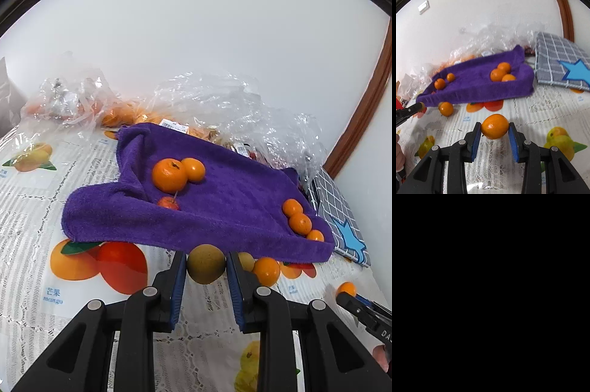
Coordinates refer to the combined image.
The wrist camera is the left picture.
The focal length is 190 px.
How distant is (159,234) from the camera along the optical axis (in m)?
0.157

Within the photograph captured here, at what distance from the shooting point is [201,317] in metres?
0.125

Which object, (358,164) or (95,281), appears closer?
(95,281)

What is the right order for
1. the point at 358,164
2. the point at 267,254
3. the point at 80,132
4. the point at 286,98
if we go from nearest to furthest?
the point at 267,254
the point at 80,132
the point at 286,98
the point at 358,164

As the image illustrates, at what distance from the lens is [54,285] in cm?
9.4

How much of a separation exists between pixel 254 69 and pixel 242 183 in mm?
326

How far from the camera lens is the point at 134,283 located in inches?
4.99

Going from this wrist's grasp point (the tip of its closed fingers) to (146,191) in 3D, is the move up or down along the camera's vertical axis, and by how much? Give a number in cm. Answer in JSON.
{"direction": "up", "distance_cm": 4.9}

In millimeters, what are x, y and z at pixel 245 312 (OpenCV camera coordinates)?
(20, 49, 65)

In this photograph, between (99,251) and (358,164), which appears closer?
(99,251)

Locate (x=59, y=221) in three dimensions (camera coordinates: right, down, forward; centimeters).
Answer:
(-12.6, 2.0, 13.6)

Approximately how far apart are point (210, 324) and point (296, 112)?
0.604 metres

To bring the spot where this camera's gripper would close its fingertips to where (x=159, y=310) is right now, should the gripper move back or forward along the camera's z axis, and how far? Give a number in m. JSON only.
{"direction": "back", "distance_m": 0.060}

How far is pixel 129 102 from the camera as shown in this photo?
0.354m

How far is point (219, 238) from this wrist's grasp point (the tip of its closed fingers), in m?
0.046

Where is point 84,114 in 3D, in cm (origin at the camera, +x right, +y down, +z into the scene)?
(-18.1, -13.4, 24.0)

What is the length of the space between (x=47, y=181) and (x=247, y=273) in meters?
0.216

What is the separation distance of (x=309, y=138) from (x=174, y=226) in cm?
39.2

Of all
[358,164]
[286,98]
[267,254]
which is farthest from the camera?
[358,164]

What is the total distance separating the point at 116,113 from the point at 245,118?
29.3 cm

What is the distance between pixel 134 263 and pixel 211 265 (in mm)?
69

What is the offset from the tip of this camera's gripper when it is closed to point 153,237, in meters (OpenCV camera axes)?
(-0.044, -0.008, 0.030)

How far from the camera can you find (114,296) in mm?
111

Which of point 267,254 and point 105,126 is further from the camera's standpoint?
point 105,126

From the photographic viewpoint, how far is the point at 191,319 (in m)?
0.121

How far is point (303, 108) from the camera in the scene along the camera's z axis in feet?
1.576

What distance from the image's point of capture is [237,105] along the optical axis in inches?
16.15
